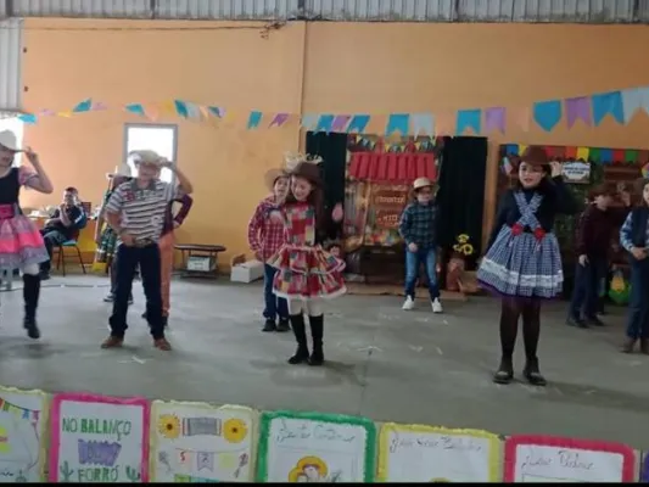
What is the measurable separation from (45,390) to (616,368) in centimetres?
325

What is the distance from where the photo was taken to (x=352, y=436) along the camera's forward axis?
2.56 metres

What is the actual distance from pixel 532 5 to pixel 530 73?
30.9 inches

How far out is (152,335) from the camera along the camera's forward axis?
15.0 feet

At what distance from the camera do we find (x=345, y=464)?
255 centimetres

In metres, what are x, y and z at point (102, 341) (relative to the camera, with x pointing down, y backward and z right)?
(0.61, -4.62, -1.39)

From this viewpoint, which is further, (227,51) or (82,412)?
(227,51)

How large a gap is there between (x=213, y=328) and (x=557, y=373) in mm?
2362

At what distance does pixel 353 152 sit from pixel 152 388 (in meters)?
5.70

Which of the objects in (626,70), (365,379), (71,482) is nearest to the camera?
(71,482)

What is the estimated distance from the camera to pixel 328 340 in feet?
16.6

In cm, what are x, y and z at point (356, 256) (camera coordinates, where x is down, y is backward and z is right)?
(15, -891, 38)

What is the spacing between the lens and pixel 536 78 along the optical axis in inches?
339

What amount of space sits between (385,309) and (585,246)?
176cm

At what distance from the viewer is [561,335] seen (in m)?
5.72

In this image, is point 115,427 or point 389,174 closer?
point 115,427

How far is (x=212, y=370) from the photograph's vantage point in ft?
13.0

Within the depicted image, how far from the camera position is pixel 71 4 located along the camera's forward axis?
30.4 feet

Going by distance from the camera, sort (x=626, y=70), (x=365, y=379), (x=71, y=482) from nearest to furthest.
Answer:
(x=71, y=482), (x=365, y=379), (x=626, y=70)

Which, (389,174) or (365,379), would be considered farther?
(389,174)

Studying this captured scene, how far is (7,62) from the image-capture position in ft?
30.1

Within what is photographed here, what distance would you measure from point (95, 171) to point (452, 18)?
15.4 feet

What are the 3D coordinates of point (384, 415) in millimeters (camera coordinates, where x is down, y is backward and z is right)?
(743, -3231, 256)
